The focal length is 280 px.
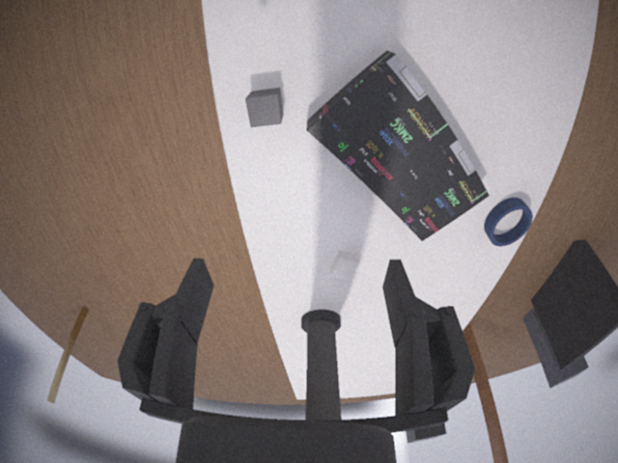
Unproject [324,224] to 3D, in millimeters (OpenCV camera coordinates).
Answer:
(24, -11, 417)

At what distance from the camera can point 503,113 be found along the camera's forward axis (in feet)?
0.935

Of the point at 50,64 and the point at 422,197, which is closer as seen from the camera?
the point at 422,197

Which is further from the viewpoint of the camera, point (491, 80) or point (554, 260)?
point (554, 260)

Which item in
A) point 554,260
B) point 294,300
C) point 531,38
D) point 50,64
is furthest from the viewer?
point 554,260

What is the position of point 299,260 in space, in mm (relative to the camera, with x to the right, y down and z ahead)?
(-16, 50, 471)

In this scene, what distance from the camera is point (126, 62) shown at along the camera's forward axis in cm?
79.6

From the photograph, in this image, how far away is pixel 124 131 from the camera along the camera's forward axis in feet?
3.274

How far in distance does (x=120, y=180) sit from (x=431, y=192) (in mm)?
1394

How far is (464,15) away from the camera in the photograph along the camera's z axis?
0.210 meters

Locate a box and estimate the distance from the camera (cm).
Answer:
(399, 147), 29.5 cm

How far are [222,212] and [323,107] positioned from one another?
1114mm

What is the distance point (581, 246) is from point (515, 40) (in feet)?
7.209

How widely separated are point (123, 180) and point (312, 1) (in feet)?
4.356

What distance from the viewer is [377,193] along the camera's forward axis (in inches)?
13.30

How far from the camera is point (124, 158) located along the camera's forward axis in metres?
1.087

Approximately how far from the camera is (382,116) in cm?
27.1

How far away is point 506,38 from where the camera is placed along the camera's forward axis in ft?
0.714

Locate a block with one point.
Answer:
(265, 107)
